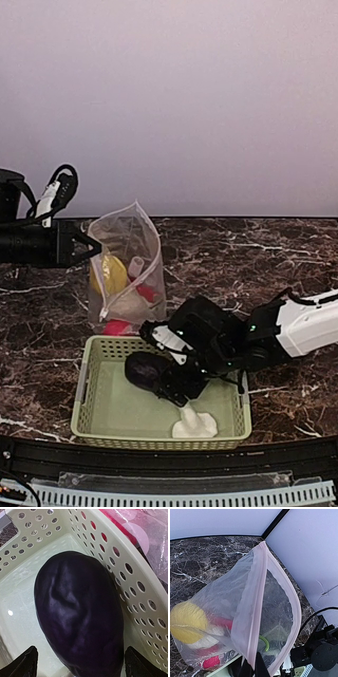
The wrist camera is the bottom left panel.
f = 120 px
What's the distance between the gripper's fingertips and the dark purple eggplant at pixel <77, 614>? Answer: 4.3 centimetres, roughly.
